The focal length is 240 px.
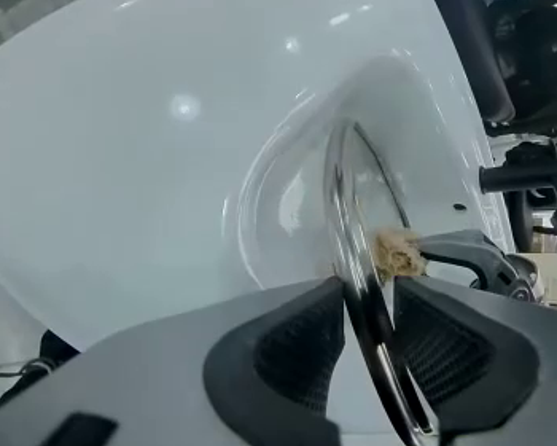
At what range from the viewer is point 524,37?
366 millimetres

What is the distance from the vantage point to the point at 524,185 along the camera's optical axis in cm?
20.9

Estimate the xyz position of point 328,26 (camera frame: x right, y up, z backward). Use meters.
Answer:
(0.024, 0.126, -0.122)

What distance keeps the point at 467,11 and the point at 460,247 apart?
0.531 m

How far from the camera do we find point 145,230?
4.75 inches

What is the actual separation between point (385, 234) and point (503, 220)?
12.74 inches

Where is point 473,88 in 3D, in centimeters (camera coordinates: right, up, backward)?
(39.0, 26.7, -33.2)

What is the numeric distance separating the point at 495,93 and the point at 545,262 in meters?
0.385

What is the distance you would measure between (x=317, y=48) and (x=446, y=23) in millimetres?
476

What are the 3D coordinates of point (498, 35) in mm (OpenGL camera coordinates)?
(746, 645, -437)

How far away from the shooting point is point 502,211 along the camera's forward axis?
321 mm

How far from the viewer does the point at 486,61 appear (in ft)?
0.983

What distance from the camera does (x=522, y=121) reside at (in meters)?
0.504

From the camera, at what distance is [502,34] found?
0.424 metres

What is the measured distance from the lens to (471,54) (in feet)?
0.996

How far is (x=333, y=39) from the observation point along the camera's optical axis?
125 millimetres
